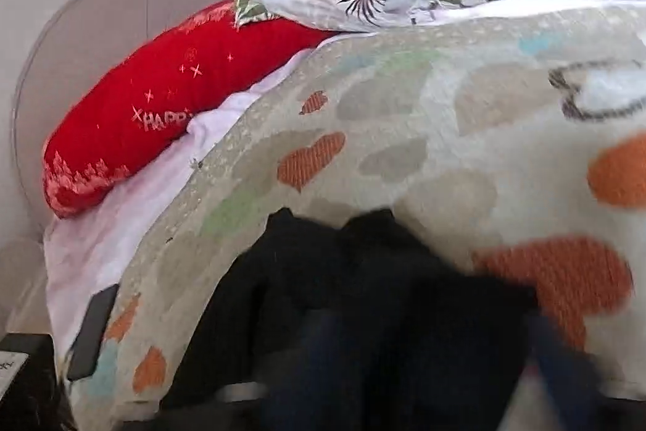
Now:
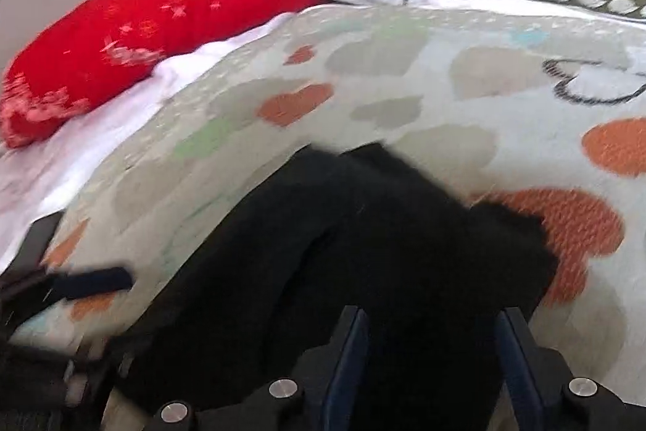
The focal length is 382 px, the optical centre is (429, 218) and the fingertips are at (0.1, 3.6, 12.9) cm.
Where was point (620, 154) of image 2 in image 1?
[631, 181]
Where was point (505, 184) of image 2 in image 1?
[506, 238]
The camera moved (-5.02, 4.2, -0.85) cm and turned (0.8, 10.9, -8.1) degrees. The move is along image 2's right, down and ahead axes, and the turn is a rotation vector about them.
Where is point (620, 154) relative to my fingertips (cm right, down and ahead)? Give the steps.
Match in image 1: (631, 181)
Lens distortion: large, but it has little effect on this depth
Without the rotation = (631, 181) rotated by (-0.8, -10.9, 8.1) degrees = (548, 211)
Parallax in x = 548 - 620 = -72 px
Pixels from centre = 548 - 429 = 119 px
Depth = (focal length * move right - pixels from centre * move ahead) / parallax = (382 * (-5.02) - 119 * (-0.85)) / (-72) = (-1917.64 - (-101.15)) / (-72) = -1816.49 / (-72) = 25.2 cm
Right of the camera ≈ 14.0 cm
Down from the camera ≈ -4.7 cm
Offset = (right, down, depth) - fingertips = (14.0, -4.7, 25.2) - (0.1, 3.6, 12.9) = (13.9, -8.3, 12.3) cm
Between the fingers? no
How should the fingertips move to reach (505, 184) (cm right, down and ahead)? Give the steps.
Match in image 1: (506, 238)
Lens distortion: small
Without the rotation = (506, 238) rotated by (-0.8, -10.9, 8.1) degrees = (429, 248)
Parallax in x = 429 - 505 = -76 px
Pixels from centre = 429 - 429 = 0 px
Depth = (focal length * move right - pixels from centre * move ahead) / parallax = (382 * (-5.02) - 0 * (-0.85)) / (-76) = (-1917.64 - 0) / (-76) = -1917.64 / (-76) = 25.2 cm
Right of the camera = (x - centre x) * depth / focal length = (505 - 429) * 25.2 / 382 = 5.0 cm
Down from the camera = (y - centre y) * depth / focal length = (184 - 218) * 25.2 / 382 = -2.2 cm
Offset = (right, down, depth) - fingertips = (5.0, -2.2, 25.2) - (0.1, 3.6, 12.9) = (4.9, -5.8, 12.3) cm
Between the fingers? no
